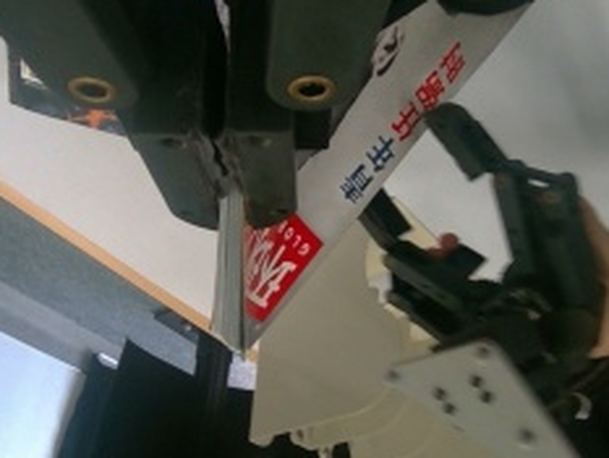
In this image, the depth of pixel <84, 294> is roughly 1781 mm.
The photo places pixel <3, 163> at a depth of 443 mm.
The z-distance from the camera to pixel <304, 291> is 462 mm.
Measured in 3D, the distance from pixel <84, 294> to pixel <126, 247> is 1379 mm.
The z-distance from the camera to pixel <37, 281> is 1739 mm.
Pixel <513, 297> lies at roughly 274 mm from the camera.
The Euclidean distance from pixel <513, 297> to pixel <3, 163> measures 389 mm.
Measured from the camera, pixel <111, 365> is 2103 mm away.
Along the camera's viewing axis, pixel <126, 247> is 523 mm out.
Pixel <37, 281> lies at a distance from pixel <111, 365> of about 512 mm.
